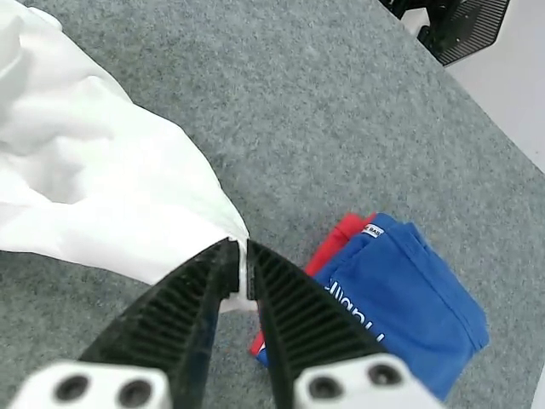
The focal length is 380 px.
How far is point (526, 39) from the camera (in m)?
1.00
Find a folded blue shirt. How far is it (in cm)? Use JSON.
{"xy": [409, 298], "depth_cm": 35.3}
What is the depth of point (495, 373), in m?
0.47
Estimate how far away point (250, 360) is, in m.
0.34
